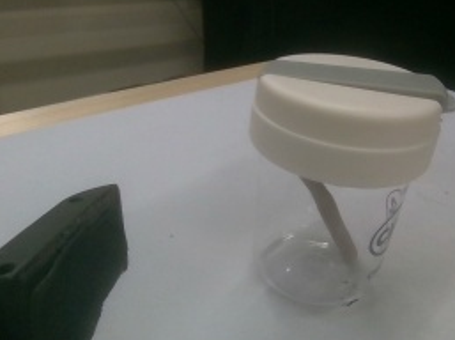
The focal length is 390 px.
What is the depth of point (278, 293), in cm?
21.0
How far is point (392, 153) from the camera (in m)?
0.143
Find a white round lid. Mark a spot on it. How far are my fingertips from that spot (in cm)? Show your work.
Where the fingertips would meet: pixel (293, 201), depth ~ 11.4 cm
White round lid: pixel (347, 135), depth ~ 14.0 cm
Forward = object depth - fingertip depth = 14.0 - 11.4 = 2.6 cm
Right of the fingertips ~ 2.2 cm
Down from the fingertips ~ -2.2 cm
Distance = sqrt(forward**2 + right**2 + down**2) = sqrt(2.6**2 + 2.2**2 + (-2.2)**2) = 4.1 cm
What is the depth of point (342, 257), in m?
0.183
